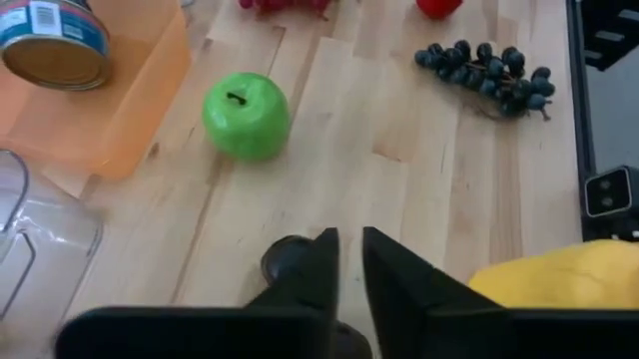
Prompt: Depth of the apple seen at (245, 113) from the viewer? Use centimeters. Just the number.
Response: 27.3

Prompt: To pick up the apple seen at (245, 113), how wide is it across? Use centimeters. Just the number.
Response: 7.5

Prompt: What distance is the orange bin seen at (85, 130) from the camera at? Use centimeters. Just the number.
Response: 32.8

